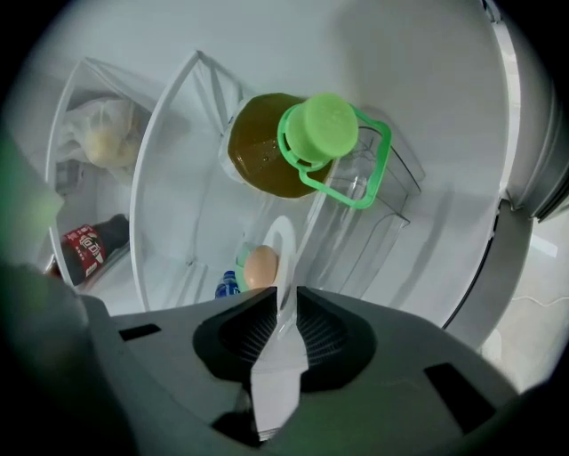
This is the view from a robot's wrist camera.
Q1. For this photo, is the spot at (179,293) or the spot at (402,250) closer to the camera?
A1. spot at (402,250)

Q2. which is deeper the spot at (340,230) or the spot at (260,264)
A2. spot at (260,264)

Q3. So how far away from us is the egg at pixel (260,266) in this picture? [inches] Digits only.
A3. 5.8

